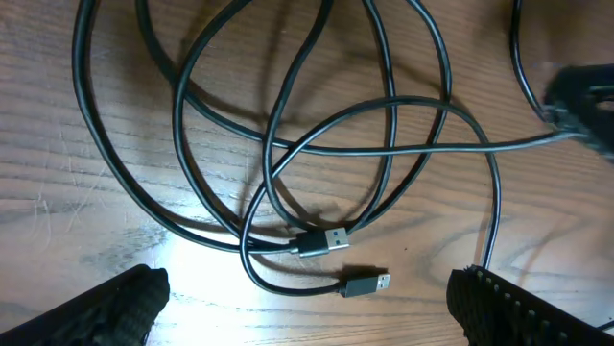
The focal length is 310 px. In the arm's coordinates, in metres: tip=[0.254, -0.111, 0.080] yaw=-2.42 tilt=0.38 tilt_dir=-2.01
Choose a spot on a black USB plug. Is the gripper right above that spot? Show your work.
Black USB plug: pixel (314, 243)
Spot straight below the gripper: (254, 190)
Error right in the picture ≈ 0.032 m
Error up in the picture ≈ -0.033 m
Picture right, in the arm's axes = (cos(yaw), sin(yaw)) = (cos(-2.42), sin(-2.42)) = (-0.751, -0.661)
Picture up, in the arm's axes = (-sin(yaw), cos(yaw)) = (0.661, -0.751)
Move = error right × picture right + error up × picture up = 0.032 × (-0.751, -0.661) + (-0.033) × (0.661, -0.751) = (-0.046, 0.004) m
Target = tip + move = (0.254, -0.111) + (-0.046, 0.004) = (0.208, -0.107) m
Distance to move = √((-0.046)² + 0.004²) = 0.046 m
Lined up (within 0.02 m)? 0.046 ≥ 0.02, so no
